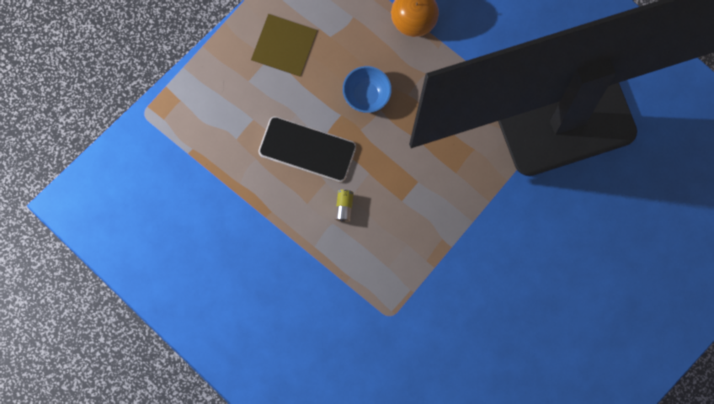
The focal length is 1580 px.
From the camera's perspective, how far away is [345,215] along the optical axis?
261.5 centimetres

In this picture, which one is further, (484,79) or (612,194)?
(612,194)

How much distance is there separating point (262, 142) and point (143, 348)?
790mm

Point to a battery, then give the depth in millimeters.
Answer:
(343, 205), 2619 millimeters

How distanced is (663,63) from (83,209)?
984 millimetres

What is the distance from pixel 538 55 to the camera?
2288mm

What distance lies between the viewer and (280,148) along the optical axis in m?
2.658

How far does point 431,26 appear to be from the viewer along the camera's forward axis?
2.680m

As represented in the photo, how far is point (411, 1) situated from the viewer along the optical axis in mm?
2662

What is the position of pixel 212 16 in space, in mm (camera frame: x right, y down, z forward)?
(-316, -406, 3463)

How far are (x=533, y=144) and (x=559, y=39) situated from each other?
44.3 centimetres

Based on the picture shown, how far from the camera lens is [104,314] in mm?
3292

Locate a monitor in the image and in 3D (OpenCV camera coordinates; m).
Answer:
[563,84], at (0.325, -0.185, 2.491)

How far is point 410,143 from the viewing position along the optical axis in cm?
254.2

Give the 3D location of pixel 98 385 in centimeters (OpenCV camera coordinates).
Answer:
(-53.2, 37.8, 325.5)

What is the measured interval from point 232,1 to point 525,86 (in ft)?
3.948

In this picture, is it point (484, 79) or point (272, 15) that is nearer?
point (484, 79)

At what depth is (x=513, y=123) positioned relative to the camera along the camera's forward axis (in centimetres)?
268.1

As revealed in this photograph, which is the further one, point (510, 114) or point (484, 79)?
point (510, 114)
